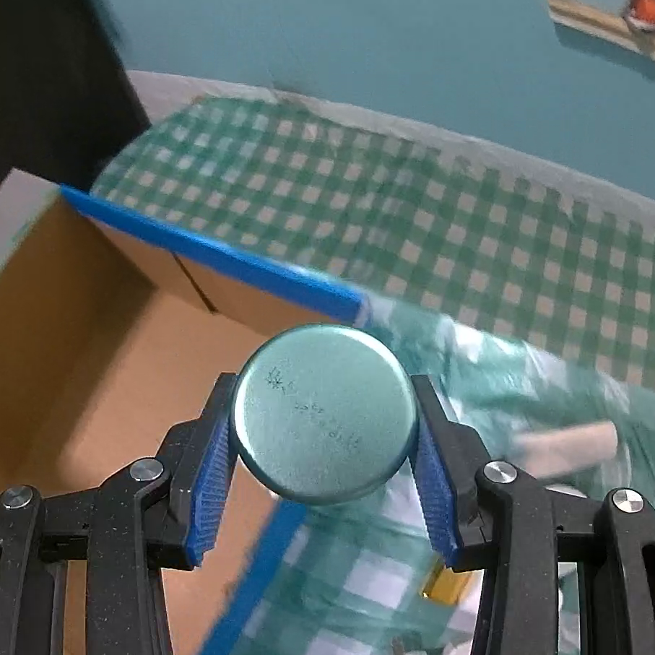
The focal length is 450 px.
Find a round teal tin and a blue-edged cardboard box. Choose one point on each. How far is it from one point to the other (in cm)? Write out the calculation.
Round teal tin: at (322, 409), depth ≈ 10.4 cm
Blue-edged cardboard box: at (211, 256), depth ≈ 22.7 cm
Difference across the image ≈ 7.2 cm
Depth difference = 22.7 - 10.4 = 12.3 cm
Distance = √(difference across the image² + depth difference²) = √(7.2² + 12.3²) = 14.3 cm
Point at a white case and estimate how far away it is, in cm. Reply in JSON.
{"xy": [564, 443], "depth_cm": 21.7}
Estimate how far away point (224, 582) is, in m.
0.227
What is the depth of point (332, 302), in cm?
20.6
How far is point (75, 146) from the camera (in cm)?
101.3
